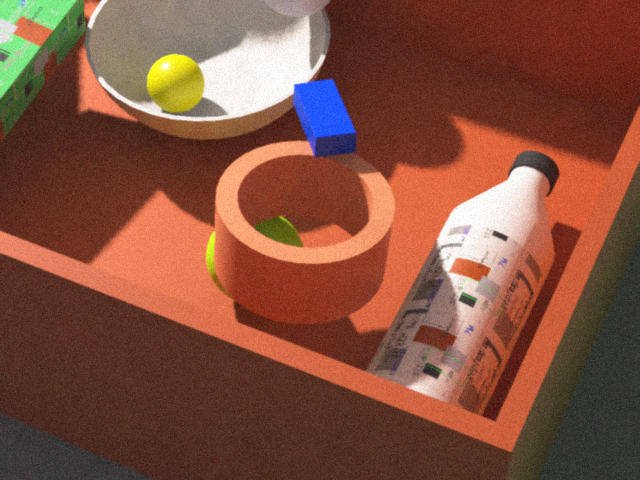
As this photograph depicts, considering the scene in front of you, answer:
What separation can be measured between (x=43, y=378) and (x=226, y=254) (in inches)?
4.72

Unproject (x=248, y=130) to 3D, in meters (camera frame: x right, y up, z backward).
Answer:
(-0.047, 0.072, -0.892)

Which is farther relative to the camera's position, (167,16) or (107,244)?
(167,16)

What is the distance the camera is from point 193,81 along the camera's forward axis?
3.003 feet

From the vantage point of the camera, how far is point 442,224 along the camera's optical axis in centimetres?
87.8

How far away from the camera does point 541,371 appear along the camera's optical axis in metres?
0.604

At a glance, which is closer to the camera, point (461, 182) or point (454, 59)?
point (461, 182)

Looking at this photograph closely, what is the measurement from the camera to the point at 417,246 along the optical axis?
86.7 centimetres

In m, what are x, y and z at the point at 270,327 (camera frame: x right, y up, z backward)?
(-0.030, -0.054, -0.827)

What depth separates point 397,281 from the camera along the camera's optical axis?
0.849 meters

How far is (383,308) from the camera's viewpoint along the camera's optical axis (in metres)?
0.835

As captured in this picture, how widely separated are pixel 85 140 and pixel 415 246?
0.797 ft

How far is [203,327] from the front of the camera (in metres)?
0.621

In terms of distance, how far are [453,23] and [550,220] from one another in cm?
16.6

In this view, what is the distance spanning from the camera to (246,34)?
980 millimetres

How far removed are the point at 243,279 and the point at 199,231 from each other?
0.476 feet

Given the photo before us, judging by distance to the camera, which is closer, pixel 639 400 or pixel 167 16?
pixel 639 400
